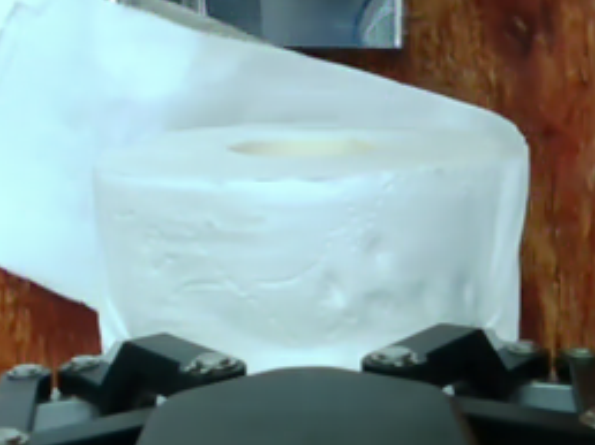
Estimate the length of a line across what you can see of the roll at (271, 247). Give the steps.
Real span ≈ 9.4 cm
Opposite edges: (102, 247), (517, 247)
Span in pixels = 517 - 102 = 415 px
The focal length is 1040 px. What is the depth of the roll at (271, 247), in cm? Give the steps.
Distance from the camera = focal length * real span / span in pixels = 1040 * 9.4 / 415 = 23.6 cm
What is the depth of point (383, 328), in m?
0.221
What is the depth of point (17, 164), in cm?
35.8
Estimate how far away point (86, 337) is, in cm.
36.5
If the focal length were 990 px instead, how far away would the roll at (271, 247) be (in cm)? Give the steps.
Distance from the camera = focal length * real span / span in pixels = 990 * 9.4 / 415 = 22.4 cm
